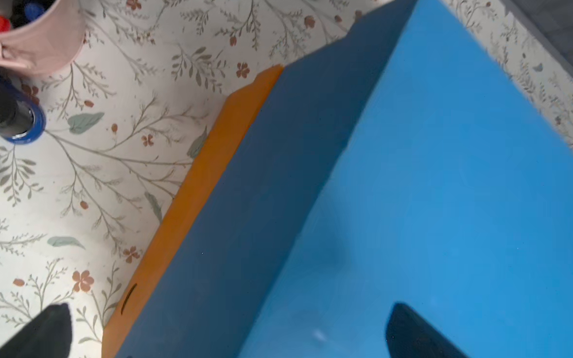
The surface at <471, 25> is it farther from camera than the surface at <205, 147>? Format: JSON
=> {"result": true}
Judging from the image, how far is the surface at <12, 42> from the surface at <205, 147> (centimeters)? Format: JSON
=> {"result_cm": 17.7}
Taking depth into account, what's the distance between the surface at <153, 61> and the surface at <126, 241> (centimeters)? Format: JSON
=> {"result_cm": 16.6}
I want to know how far the surface at <471, 25> is from the surface at <159, 127>. Give it in centimeters. Format: JSON
=> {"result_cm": 47.6}
